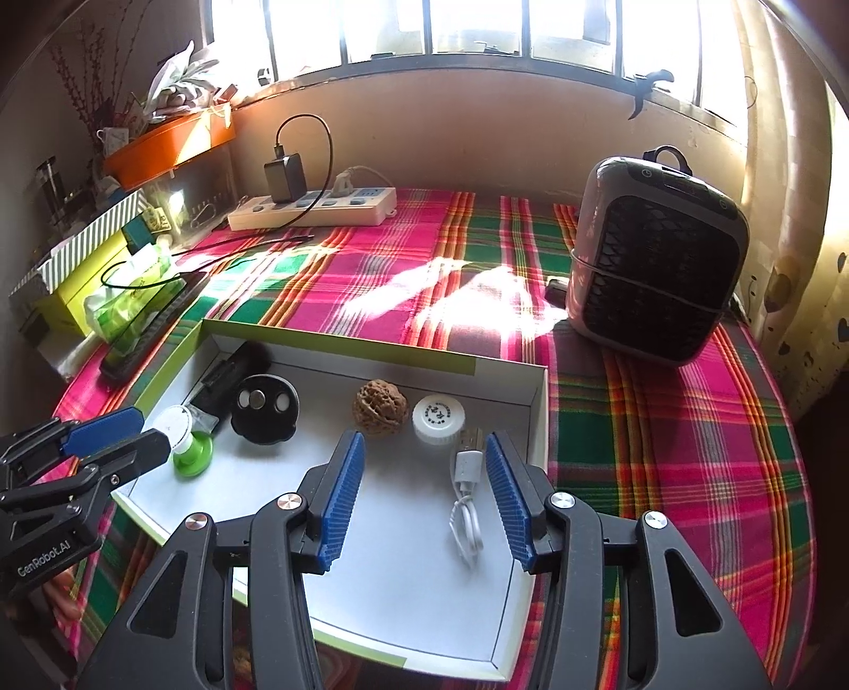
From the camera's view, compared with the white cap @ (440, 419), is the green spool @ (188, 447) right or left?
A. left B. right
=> A.
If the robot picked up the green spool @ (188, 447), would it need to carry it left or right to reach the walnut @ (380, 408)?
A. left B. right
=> B.
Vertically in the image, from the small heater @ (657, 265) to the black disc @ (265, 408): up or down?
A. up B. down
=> B.
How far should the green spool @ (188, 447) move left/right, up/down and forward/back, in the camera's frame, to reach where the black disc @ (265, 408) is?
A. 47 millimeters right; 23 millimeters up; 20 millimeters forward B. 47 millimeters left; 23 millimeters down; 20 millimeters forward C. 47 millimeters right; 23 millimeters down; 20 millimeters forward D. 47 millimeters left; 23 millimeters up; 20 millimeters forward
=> A.
